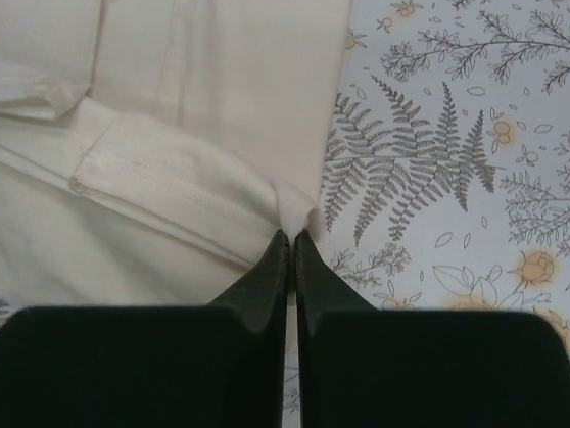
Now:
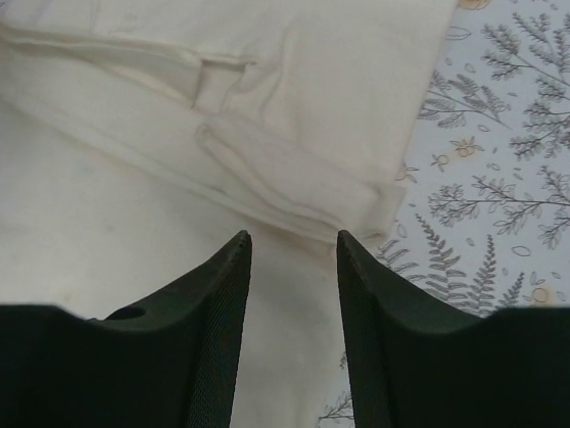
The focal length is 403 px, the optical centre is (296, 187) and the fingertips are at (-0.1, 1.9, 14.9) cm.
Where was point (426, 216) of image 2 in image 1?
[381, 75]
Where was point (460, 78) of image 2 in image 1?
out of view
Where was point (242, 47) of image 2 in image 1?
out of view
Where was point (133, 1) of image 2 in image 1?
out of view
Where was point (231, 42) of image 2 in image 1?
out of view
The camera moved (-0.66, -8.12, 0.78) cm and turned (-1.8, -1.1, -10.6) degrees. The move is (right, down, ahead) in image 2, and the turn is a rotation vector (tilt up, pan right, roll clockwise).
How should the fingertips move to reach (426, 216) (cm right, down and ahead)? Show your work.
In image 1: (381, 75)
Lens distortion: small
Without the rotation = (381, 75) rotated by (1.8, 1.1, 10.6) degrees = (410, 79)
Disparity in y = 79 - 216 = -137 px
Pixels from centre = 79 - 187 = -108 px
Depth = (focal length * move down - pixels from centre * move ahead) / disparity = (403 * (-8.12) - (-108) * 0.78) / (-137) = (-3272.36 - (-84.24)) / (-137) = -3188.12 / (-137) = 23.3 cm
Right of the camera = (x - centre x) * depth / focal length = (426 - 296) * 23.3 / 403 = 7.5 cm
Down from the camera = (y - centre y) * depth / focal length = (216 - 187) * 23.3 / 403 = 1.7 cm
Offset = (right, down, depth) - fingertips = (7.5, 1.7, 23.3) - (-0.1, 1.9, 14.9) = (7.6, -0.2, 8.4) cm
Would the fingertips close on that exact spot? no
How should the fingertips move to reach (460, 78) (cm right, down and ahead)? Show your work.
In image 1: out of view, so can't triangulate
Depth by eye: about 23.8 cm
Right of the camera = (x - centre x) * depth / focal length = (460 - 296) * 23.8 / 403 = 9.7 cm
Down from the camera = (y - centre y) * depth / focal length = (78 - 187) * 23.8 / 403 = -6.4 cm
Offset = (right, down, depth) - fingertips = (9.7, -6.4, 23.8) - (-0.1, 1.9, 14.9) = (9.8, -8.3, 8.9) cm
Would the fingertips close on that exact spot? no
